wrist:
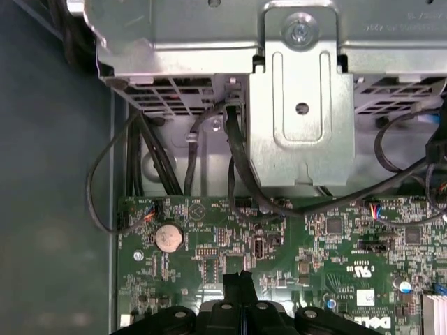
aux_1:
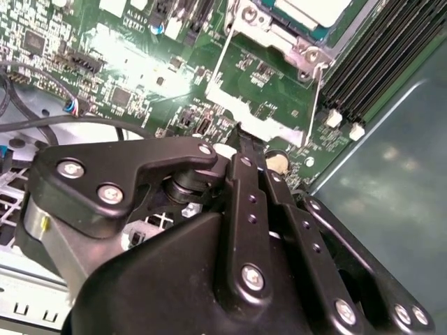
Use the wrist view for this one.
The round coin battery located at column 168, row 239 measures 22 mm across.
